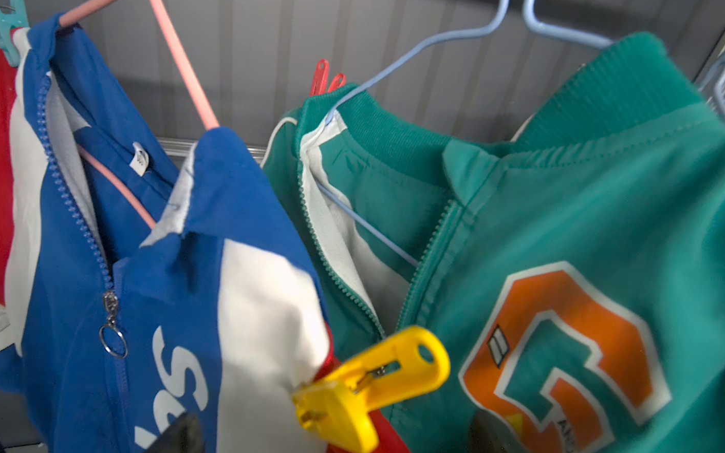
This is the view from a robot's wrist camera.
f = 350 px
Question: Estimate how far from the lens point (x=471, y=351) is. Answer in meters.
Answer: 0.189 meters

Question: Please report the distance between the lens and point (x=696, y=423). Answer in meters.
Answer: 0.120 meters

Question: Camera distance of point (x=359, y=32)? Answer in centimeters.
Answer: 35.9 centimeters

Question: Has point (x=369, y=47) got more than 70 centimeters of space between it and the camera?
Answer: No

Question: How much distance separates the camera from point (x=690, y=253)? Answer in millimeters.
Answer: 112 millimeters

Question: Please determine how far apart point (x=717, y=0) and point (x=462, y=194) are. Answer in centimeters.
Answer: 56.3 centimeters

